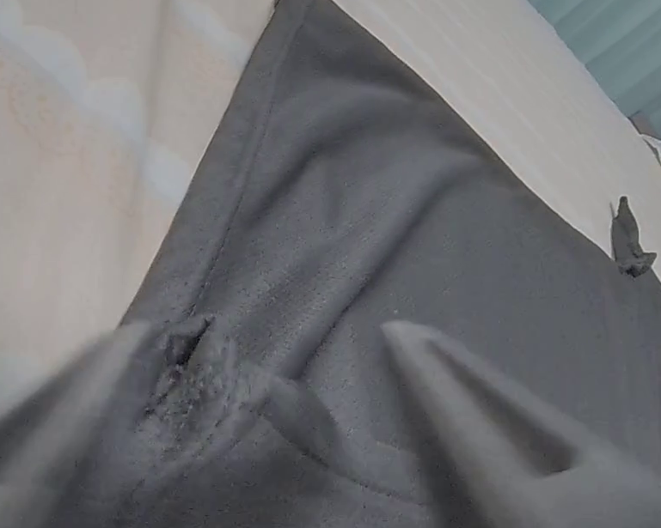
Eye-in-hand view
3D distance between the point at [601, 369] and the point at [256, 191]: 28 centimetres.
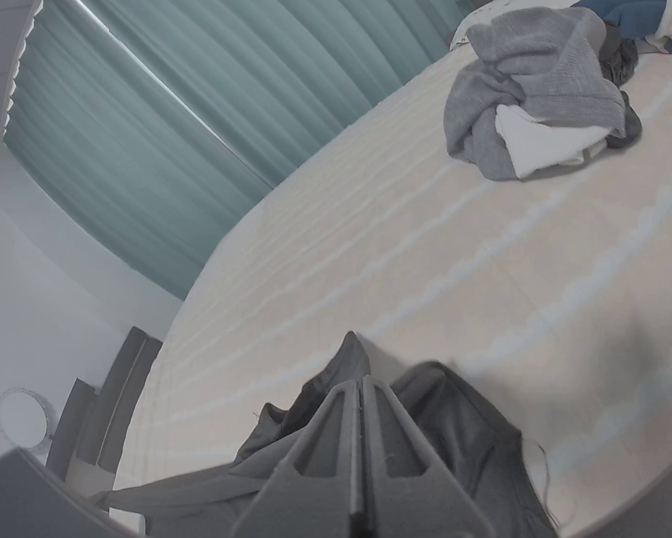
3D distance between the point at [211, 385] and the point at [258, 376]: 16 centimetres.
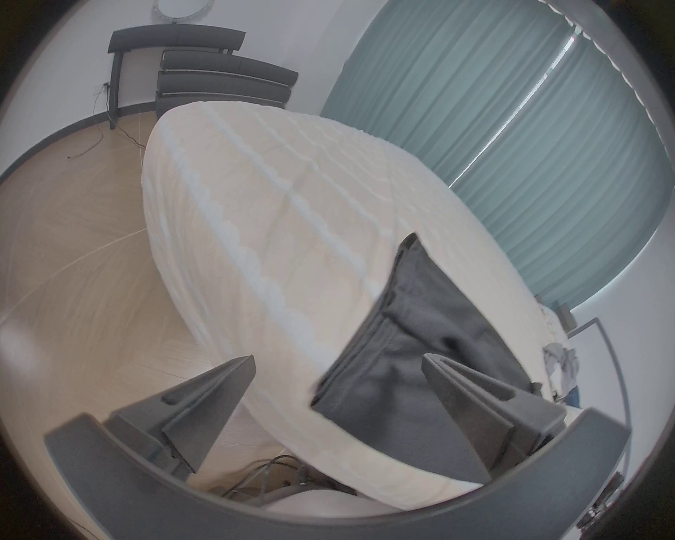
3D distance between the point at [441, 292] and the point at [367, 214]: 14 centimetres.
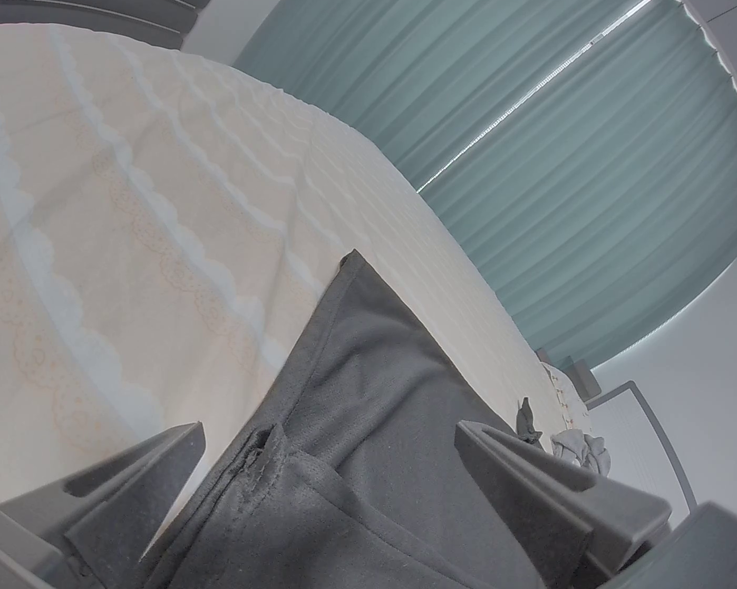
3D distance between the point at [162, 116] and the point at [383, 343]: 28 centimetres.
